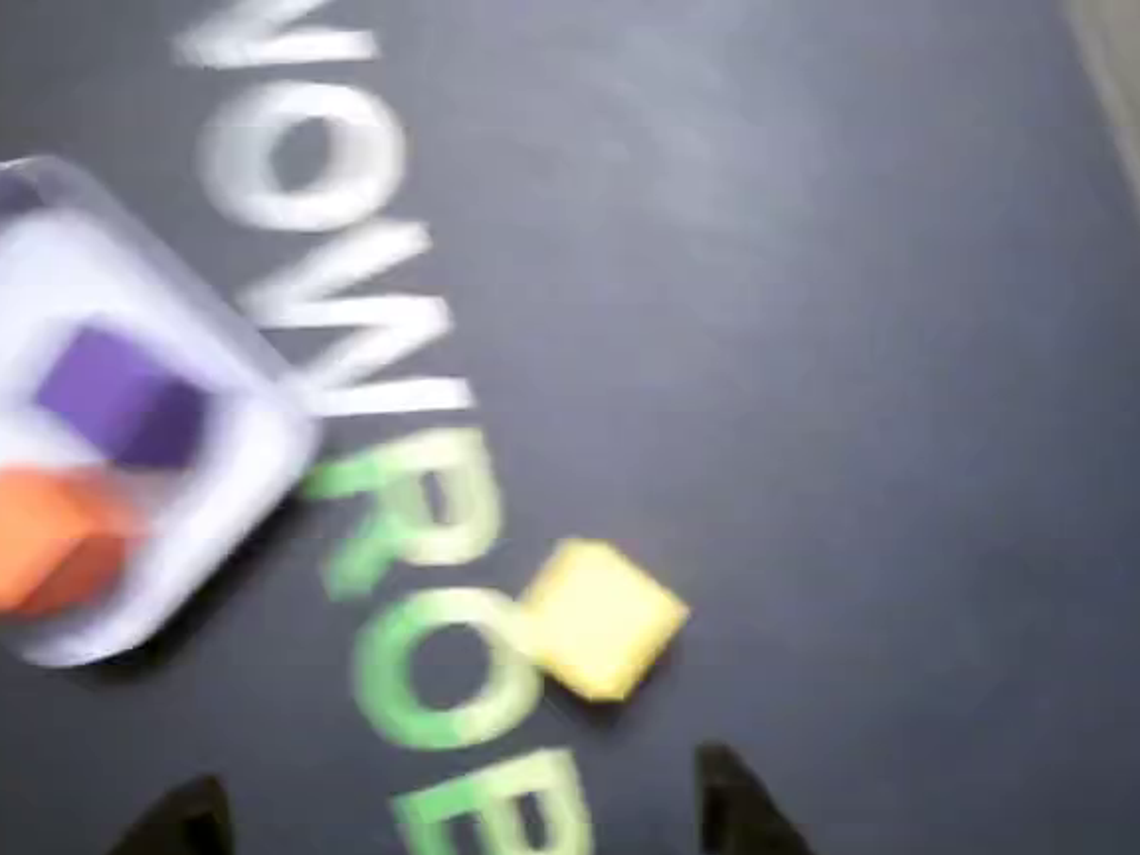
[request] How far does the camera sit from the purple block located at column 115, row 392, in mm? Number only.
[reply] 161
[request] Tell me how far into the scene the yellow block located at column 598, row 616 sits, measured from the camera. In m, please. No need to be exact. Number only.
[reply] 0.15
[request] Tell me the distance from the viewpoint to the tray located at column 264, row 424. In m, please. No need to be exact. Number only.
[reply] 0.18
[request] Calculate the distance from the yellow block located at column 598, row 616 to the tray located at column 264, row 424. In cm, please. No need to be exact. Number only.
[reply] 10
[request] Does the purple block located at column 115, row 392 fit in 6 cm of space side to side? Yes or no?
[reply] Yes.
